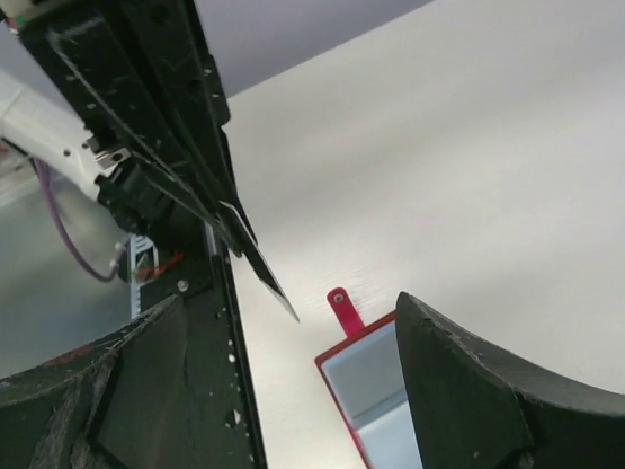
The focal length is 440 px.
the spot at (194,357) depth: 49 cm
the spot at (16,409) depth (from camera): 6 cm
the spot at (72,405) distance to camera: 7 cm
depth at the spot at (208,202): 21 cm
far object the spot at (295,465) vs the spot at (194,5): the spot at (295,465)
the spot at (235,430) depth from viewpoint: 44 cm
